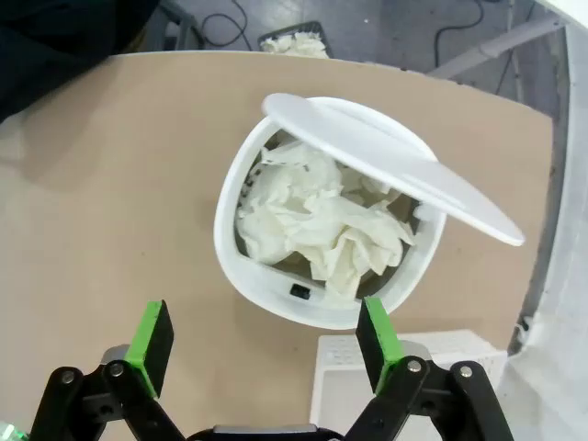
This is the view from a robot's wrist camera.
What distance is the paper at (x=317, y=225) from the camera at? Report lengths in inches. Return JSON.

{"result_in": 6.7}

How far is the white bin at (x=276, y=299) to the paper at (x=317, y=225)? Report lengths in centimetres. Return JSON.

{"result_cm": 5.8}

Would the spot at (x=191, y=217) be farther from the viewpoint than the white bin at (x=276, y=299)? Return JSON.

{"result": true}

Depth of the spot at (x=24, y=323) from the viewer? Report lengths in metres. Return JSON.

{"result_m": 0.333}

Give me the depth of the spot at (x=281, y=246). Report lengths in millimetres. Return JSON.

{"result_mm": 188}

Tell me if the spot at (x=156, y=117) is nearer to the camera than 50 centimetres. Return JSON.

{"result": true}

